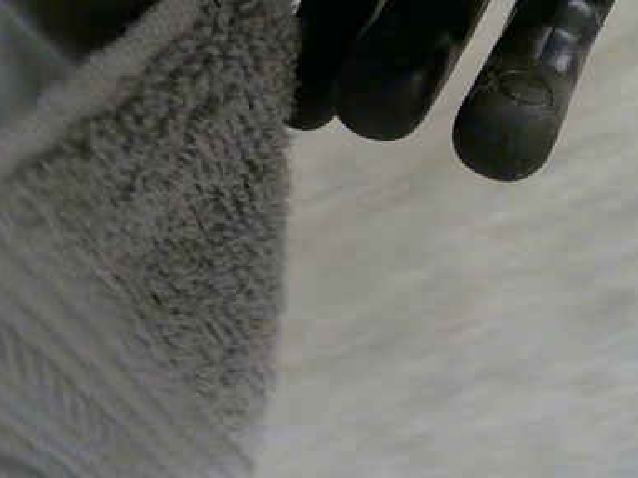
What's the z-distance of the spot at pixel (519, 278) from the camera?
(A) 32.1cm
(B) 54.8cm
B
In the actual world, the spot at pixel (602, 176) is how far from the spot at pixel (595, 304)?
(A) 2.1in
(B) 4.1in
B
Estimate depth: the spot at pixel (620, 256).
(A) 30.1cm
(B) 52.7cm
B
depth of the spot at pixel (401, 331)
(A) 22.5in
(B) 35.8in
A
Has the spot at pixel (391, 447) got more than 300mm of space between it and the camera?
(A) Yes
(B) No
A
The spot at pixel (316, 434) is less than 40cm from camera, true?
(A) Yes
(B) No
B
